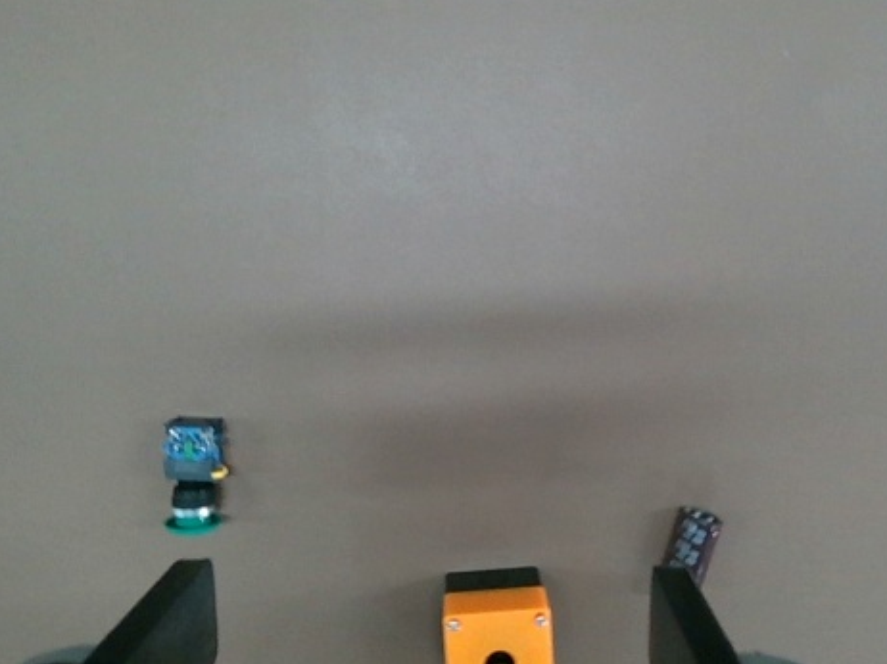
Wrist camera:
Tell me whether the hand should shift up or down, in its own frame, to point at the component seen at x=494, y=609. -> Down
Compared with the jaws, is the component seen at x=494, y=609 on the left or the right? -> Right
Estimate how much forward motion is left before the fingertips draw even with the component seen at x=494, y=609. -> 32.2cm
